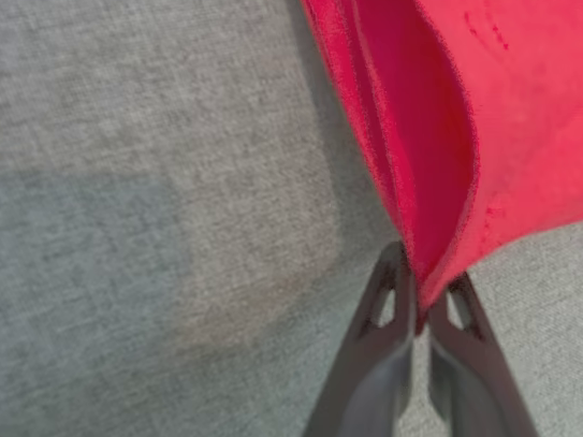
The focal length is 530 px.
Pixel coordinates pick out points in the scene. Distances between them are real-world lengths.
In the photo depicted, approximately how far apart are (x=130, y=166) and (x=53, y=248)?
19 millimetres

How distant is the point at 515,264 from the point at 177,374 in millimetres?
85

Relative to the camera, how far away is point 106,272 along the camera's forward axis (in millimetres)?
103

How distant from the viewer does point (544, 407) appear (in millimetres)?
140

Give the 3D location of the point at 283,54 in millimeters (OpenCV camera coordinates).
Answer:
(-1, -33, 108)

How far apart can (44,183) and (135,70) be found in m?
0.025

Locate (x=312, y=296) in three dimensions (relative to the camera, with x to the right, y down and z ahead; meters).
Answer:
(0.005, 0.017, 0.115)

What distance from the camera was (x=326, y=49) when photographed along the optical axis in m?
0.107

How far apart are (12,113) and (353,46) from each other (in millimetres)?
62

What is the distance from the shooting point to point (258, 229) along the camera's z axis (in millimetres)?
110

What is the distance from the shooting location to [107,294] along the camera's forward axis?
104 millimetres

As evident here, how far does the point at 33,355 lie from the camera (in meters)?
0.101

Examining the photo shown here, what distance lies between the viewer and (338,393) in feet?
0.225

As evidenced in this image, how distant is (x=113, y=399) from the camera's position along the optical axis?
0.106m

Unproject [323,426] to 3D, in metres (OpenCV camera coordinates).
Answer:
(0.004, 0.026, 0.065)

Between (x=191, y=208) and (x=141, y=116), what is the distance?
19 mm

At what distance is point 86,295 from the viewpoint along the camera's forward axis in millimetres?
103

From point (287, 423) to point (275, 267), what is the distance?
0.116 ft
